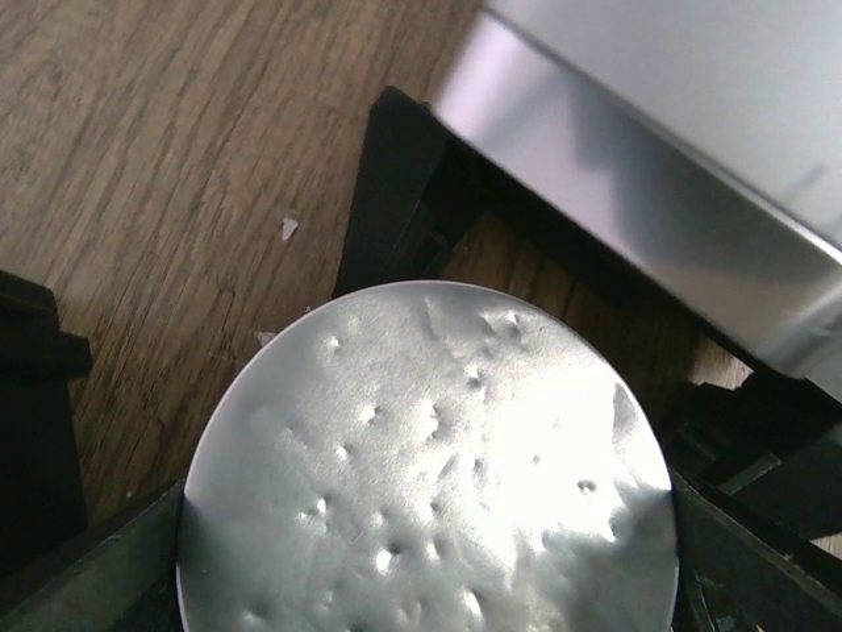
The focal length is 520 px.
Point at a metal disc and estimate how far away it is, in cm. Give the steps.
Pixel: (428, 460)
Edge pixels: (195, 456), (661, 456)
Apparent size = 661 − 195 = 466 px
Physical size ≈ 7.7 cm
Depth = focal length × physical size / apparent size = 520 × 7.7 / 466 = 8.6 cm
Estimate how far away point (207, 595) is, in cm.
7.8
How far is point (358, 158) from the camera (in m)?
0.173
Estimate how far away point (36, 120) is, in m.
0.178
